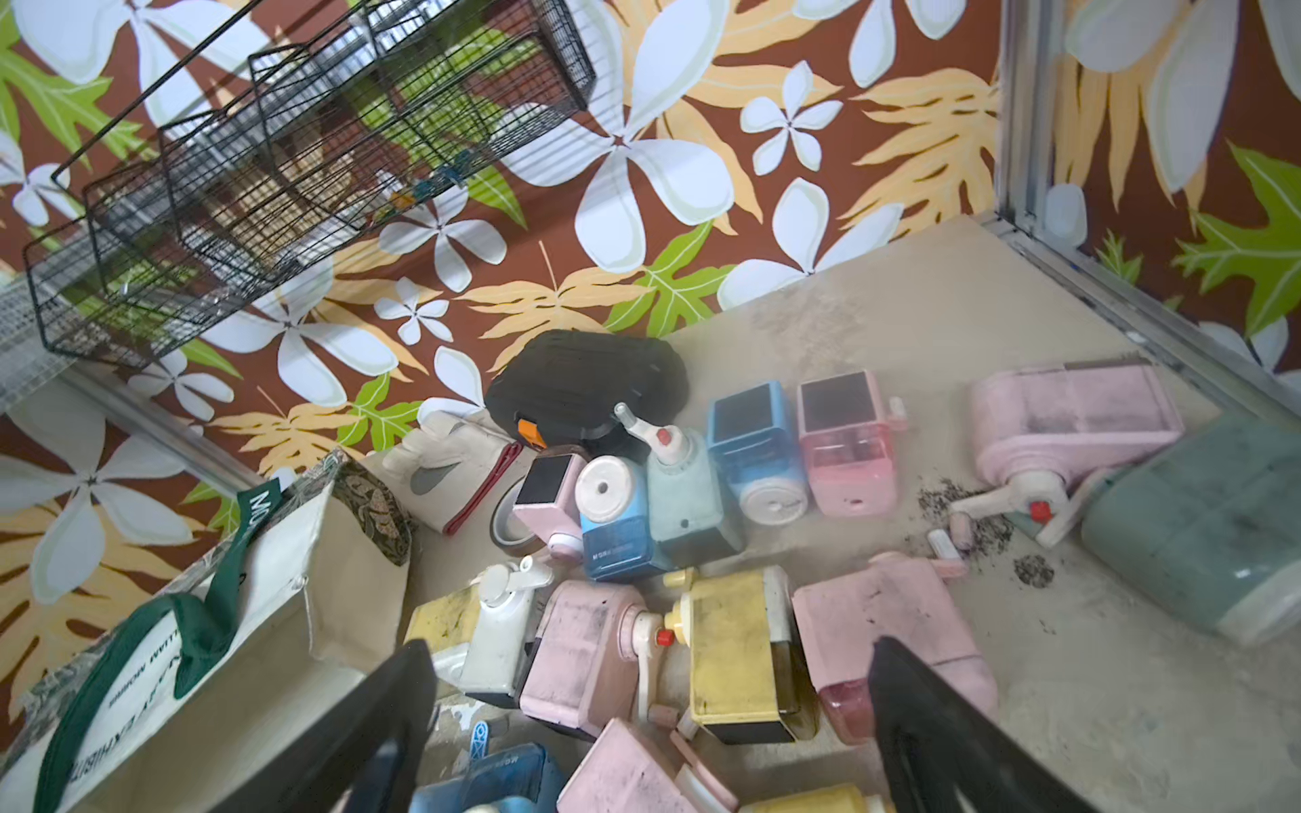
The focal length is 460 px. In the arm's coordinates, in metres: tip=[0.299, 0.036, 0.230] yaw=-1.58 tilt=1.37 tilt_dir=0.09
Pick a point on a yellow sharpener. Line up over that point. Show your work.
Yellow sharpener: at (734, 619)
Spot straight below the gripper: below the picture
Offset right in the picture ≈ -0.024 m
Offset up in the picture ≈ 0.092 m
Picture right, in the arm's axes = (cos(yaw), sin(yaw)) = (cos(-1.58), sin(-1.58)) = (-0.009, -1.000)
Picture up, in the arm's axes = (-sin(yaw), cos(yaw)) = (1.000, -0.009)
Move = offset right × picture right + offset up × picture up = -0.024 × (-0.009, -1.000) + 0.092 × (1.000, -0.009) = (0.092, 0.023) m
Target = tip + move = (0.299, 0.036) + (0.092, 0.023) = (0.391, 0.059) m
Length of the move = √(0.092² + 0.023²) = 0.095 m
Lined up before the move (within 0.02 m)? 0.095 ≥ 0.02, so no
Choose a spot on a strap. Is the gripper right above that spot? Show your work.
Strap: at (205, 619)
Spot straight below the gripper: below the picture
Offset right in the picture ≈ -0.381 m
Offset up in the picture ≈ 0.115 m
Picture right, in the arm's axes = (cos(yaw), sin(yaw)) = (cos(-1.58), sin(-1.58)) = (-0.009, -1.000)
Picture up, in the arm's axes = (-sin(yaw), cos(yaw)) = (1.000, -0.009)
Move = offset right × picture right + offset up × picture up = -0.381 × (-0.009, -1.000) + 0.115 × (1.000, -0.009) = (0.118, 0.380) m
Target = tip + move = (0.299, 0.036) + (0.118, 0.380) = (0.417, 0.416) m
Length of the move = √(0.118² + 0.380²) = 0.398 m
Lined up (within 0.02 m)? 0.398 ≥ 0.02, so no
